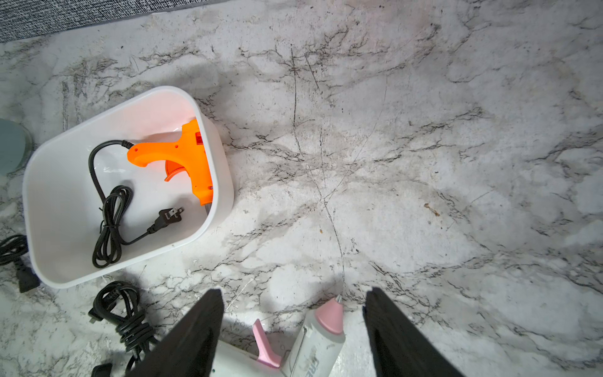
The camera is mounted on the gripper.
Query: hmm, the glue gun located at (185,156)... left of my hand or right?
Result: left
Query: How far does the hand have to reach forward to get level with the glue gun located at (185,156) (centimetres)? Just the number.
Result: 18.4
